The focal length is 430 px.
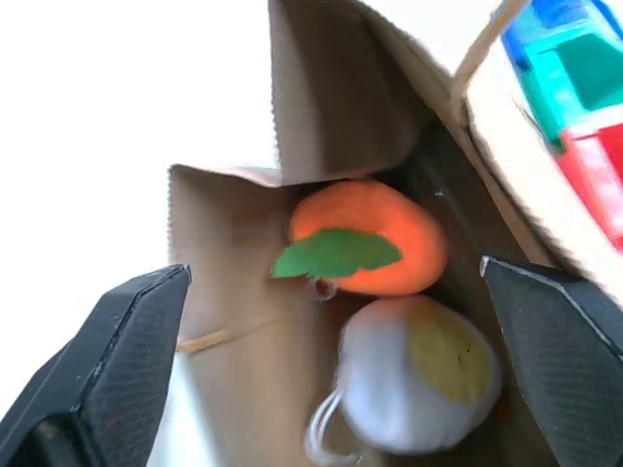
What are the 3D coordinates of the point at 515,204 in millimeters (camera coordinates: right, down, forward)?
(44, -6, 93)

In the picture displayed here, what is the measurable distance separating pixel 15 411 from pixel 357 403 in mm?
126

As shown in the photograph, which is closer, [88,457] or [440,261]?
[88,457]

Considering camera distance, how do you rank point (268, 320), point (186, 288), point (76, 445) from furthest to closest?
point (268, 320)
point (186, 288)
point (76, 445)

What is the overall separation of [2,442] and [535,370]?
0.087 m

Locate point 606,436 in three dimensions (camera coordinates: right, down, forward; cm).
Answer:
(4.3, 3.0, 6.4)

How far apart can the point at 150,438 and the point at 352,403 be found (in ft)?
0.333

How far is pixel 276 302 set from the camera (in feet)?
0.603

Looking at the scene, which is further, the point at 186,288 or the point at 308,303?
the point at 308,303

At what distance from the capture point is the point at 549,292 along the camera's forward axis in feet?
0.251

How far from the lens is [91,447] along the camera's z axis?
58 mm

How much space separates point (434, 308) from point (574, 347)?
111 millimetres

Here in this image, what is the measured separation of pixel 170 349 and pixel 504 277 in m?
0.072

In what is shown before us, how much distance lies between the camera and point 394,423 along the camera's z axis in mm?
156

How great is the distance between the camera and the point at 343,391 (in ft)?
0.547

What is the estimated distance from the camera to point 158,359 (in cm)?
8.1

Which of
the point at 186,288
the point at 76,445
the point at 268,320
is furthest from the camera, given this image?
the point at 268,320

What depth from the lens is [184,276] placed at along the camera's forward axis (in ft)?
0.329

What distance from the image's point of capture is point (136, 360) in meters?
0.070

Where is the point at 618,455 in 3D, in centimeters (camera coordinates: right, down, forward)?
(4.4, 3.2, 6.3)

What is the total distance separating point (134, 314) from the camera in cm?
7.0

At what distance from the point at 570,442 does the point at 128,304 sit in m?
0.077
